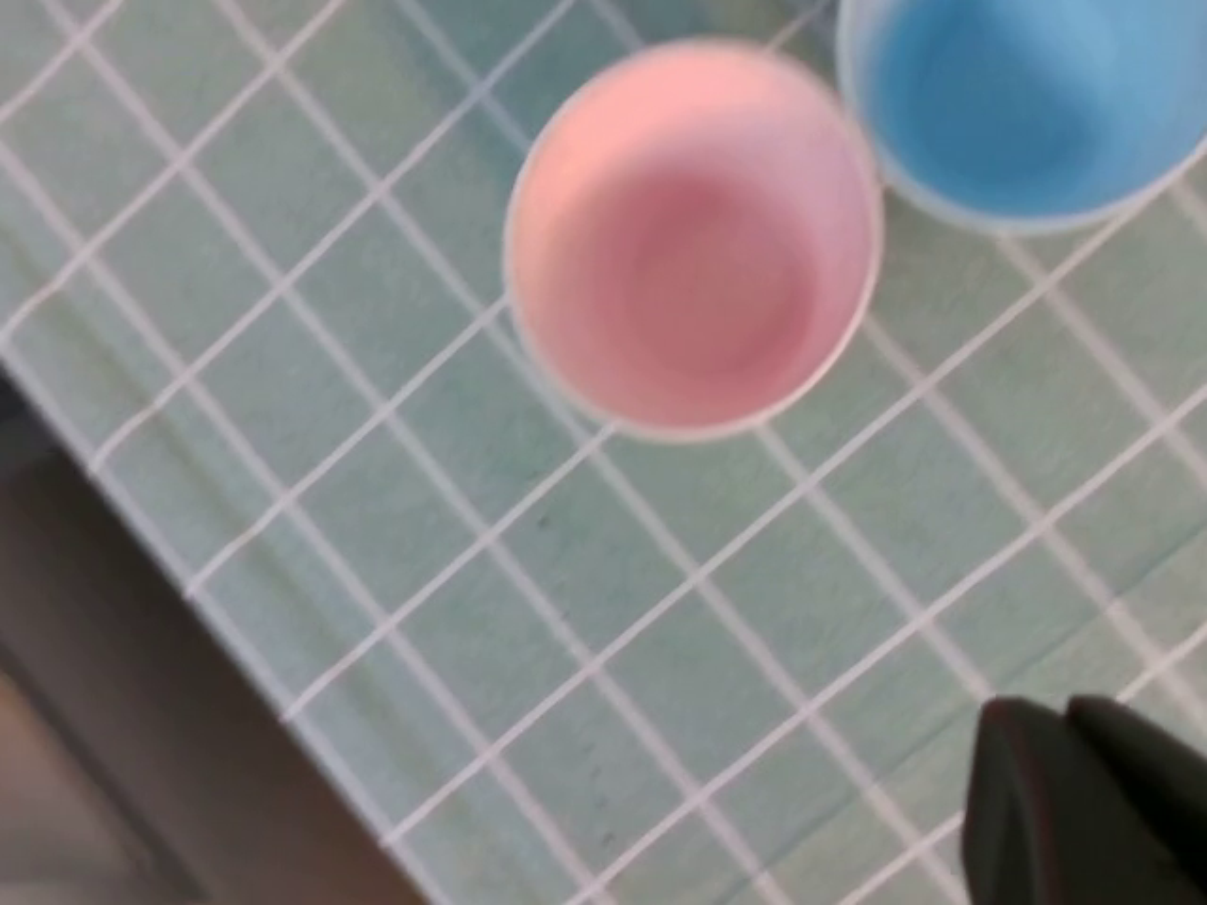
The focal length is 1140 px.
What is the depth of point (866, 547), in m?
0.321
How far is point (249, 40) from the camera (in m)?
0.346
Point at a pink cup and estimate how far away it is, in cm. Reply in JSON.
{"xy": [693, 234], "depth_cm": 32.1}
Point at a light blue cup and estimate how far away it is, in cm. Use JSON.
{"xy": [1028, 104], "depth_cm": 30.6}
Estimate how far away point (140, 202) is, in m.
0.355
